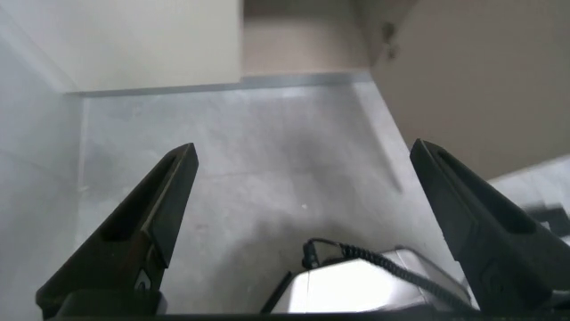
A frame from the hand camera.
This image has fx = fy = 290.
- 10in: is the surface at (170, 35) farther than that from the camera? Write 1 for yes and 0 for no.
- 1
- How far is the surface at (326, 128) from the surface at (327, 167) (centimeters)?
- 12.4cm.
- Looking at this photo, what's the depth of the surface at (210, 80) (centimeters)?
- 75.3cm.
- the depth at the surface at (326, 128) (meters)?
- 0.892m.
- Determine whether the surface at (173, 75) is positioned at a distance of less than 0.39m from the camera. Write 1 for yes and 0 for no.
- 0
